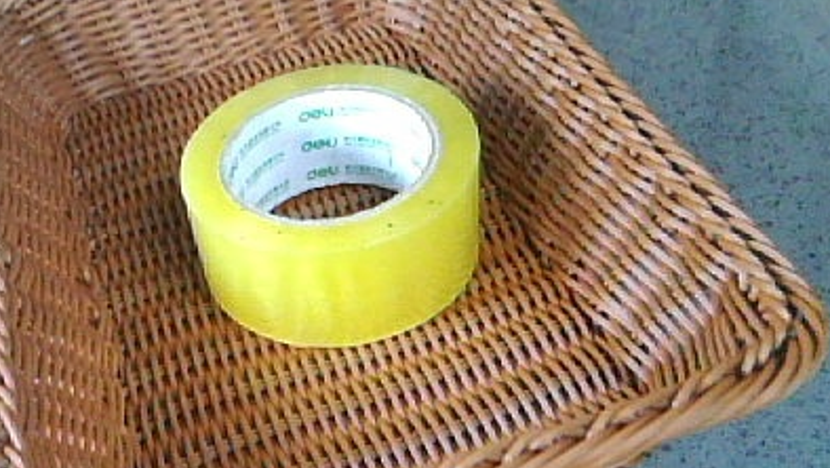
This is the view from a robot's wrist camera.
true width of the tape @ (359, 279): 10.2cm
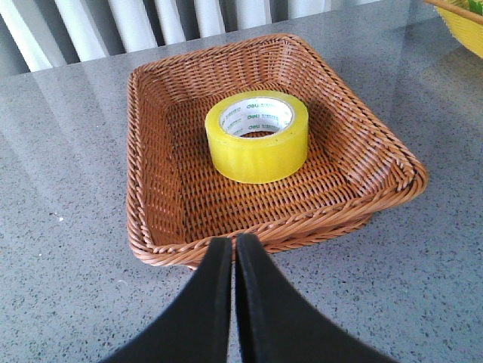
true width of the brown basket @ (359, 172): 23.7cm
